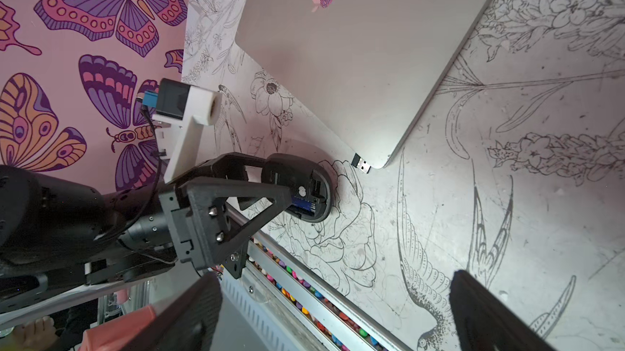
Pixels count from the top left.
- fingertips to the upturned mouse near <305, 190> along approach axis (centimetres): 14.2
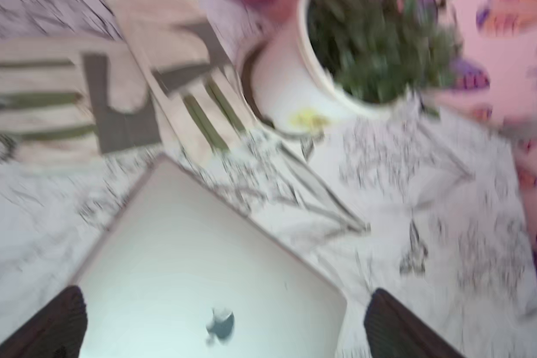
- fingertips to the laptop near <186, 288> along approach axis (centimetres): 15.1
